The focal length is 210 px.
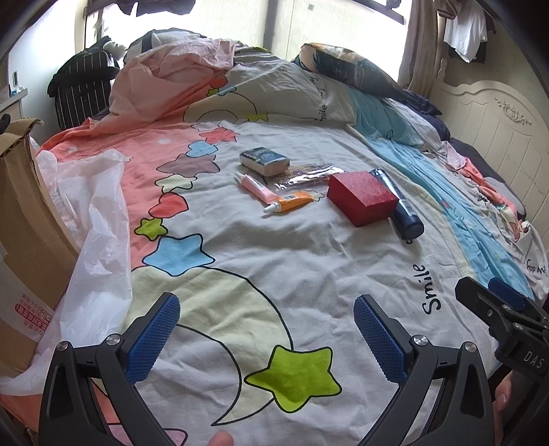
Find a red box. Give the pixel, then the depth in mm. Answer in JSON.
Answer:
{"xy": [360, 198], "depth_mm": 222}

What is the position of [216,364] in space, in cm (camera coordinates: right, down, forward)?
(-3.6, 9.2, 12.8)

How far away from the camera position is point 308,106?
18.52 inches

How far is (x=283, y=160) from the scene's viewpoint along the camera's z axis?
10.92 inches

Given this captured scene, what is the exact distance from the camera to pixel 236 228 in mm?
213

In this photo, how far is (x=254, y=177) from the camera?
288mm

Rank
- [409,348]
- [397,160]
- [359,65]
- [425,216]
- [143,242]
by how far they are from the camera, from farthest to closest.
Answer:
1. [359,65]
2. [397,160]
3. [425,216]
4. [143,242]
5. [409,348]

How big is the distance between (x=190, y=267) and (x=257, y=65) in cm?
59.1

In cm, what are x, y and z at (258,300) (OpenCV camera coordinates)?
(-0.7, 5.3, 17.0)

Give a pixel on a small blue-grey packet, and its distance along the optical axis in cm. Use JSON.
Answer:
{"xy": [264, 160], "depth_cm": 27.1}

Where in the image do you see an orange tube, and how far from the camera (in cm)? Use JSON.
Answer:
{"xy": [290, 202], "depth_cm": 23.9}

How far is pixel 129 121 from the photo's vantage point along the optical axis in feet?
1.253

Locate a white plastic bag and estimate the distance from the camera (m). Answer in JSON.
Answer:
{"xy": [93, 223], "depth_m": 0.159}

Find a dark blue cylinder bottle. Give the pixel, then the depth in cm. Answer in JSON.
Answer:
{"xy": [400, 204], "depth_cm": 24.3}

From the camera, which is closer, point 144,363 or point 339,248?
point 144,363

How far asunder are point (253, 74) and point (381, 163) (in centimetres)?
39.9

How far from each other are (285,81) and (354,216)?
44.0cm

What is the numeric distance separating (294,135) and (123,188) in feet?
1.153

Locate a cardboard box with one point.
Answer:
[24, 240]

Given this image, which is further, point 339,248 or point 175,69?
point 175,69

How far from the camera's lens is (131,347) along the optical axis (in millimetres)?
61

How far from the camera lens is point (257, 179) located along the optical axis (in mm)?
285

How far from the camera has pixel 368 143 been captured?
1.463ft
